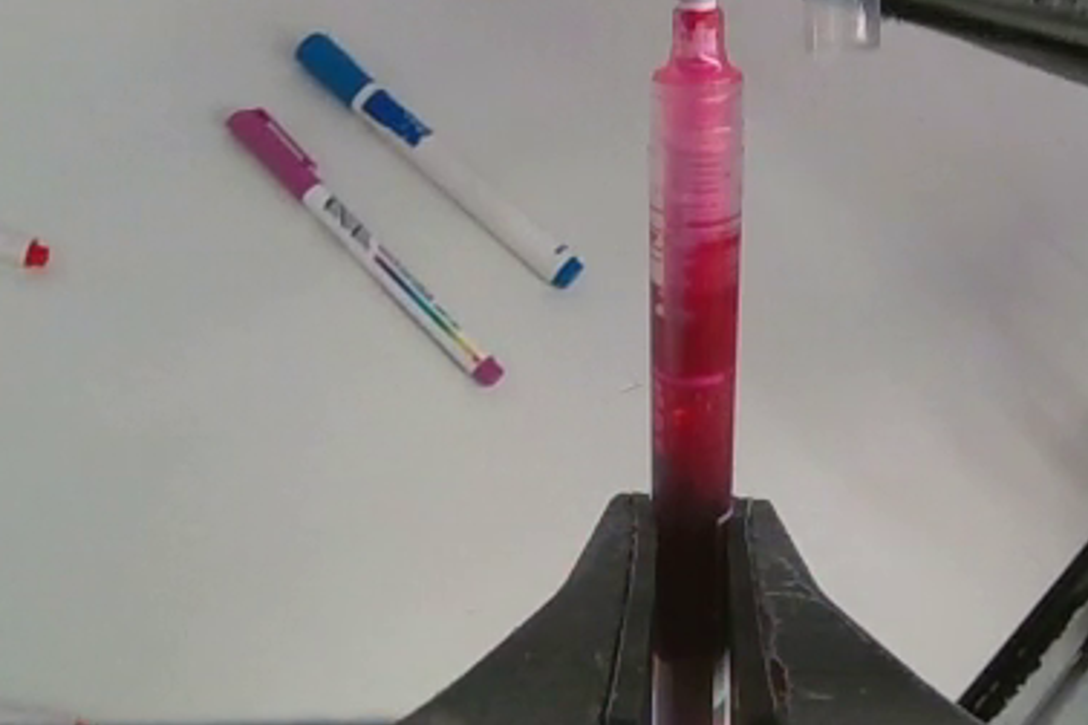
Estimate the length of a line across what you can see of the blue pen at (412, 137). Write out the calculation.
Actual size ≈ 14.4 cm
Endpoints: (302, 40), (573, 279)
Size in the image = sqrt((573 - 302)^2 + (279 - 40)^2) = 361 px
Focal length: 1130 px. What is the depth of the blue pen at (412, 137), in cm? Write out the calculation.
Depth = focal length * actual size / size in the image = 1130 * 14.4 / 361 = 45.1 cm
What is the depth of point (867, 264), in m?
0.544
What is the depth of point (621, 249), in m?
0.480
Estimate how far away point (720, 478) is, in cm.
13.0
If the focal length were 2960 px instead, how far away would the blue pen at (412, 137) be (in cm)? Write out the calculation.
Depth = focal length * actual size / size in the image = 2960 * 14.4 / 361 = 118.1 cm
